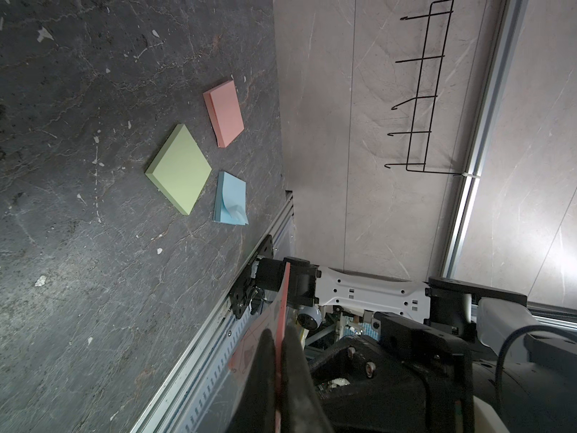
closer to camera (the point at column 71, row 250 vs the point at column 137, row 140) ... The point at column 71, row 250.
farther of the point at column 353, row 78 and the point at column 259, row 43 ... The point at column 353, row 78.
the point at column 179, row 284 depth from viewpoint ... 32.0 centimeters.
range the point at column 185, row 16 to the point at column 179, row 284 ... 31.8 centimeters.
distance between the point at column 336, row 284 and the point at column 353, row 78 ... 47.4 centimeters.
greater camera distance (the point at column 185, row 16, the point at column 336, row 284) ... The point at column 336, row 284.
